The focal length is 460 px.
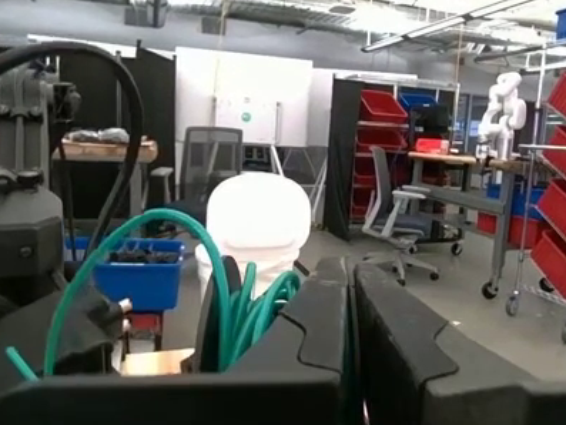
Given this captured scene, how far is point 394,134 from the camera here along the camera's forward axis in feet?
15.04

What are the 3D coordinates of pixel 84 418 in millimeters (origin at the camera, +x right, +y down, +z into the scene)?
(-15, 16, 36)

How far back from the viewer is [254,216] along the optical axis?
1.80 m

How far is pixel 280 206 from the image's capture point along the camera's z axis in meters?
1.83

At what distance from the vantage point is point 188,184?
12.568ft

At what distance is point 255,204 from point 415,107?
3.27m

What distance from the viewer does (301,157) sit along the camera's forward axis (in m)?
5.23

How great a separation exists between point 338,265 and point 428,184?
3.90 m

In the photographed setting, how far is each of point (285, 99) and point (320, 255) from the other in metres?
1.91

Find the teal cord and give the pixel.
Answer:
[235,300]

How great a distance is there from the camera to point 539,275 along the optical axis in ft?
10.21

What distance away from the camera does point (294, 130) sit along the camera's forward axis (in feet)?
16.70

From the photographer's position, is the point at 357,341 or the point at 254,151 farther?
the point at 254,151

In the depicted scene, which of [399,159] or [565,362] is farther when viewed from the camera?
[399,159]

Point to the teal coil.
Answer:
(277, 304)

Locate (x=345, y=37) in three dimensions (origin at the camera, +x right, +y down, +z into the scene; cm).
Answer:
(79.6, -220.2, 570.5)

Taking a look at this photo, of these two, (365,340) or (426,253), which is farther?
(426,253)

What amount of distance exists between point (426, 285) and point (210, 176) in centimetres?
193.9

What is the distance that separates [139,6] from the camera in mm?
5393
